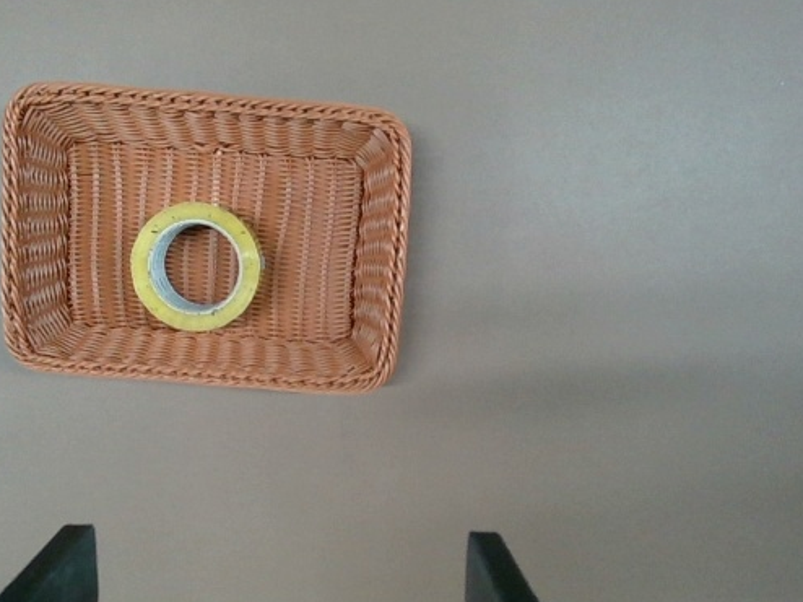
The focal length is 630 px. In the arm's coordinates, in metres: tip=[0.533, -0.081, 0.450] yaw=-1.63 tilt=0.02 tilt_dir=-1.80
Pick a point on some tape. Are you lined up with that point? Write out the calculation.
Tape: at (181, 313)
Spot straight below the gripper: (303, 351)
Offset right in the picture ≈ -0.110 m
Offset up in the picture ≈ 0.040 m
Picture right, in the arm's axes = (cos(yaw), sin(yaw)) = (cos(-1.63), sin(-1.63)) = (-0.059, -0.998)
Picture up, in the arm's axes = (-sin(yaw), cos(yaw)) = (0.998, -0.059)
Move = offset right × picture right + offset up × picture up = -0.110 × (-0.059, -0.998) + 0.040 × (0.998, -0.059) = (0.046, 0.107) m
Target = tip + move = (0.533, -0.081) + (0.046, 0.107) = (0.579, 0.026) m
Length of the move = √(0.046² + 0.107²) = 0.116 m
Lined up (within 0.02 m)? 0.116 ≥ 0.02, so no
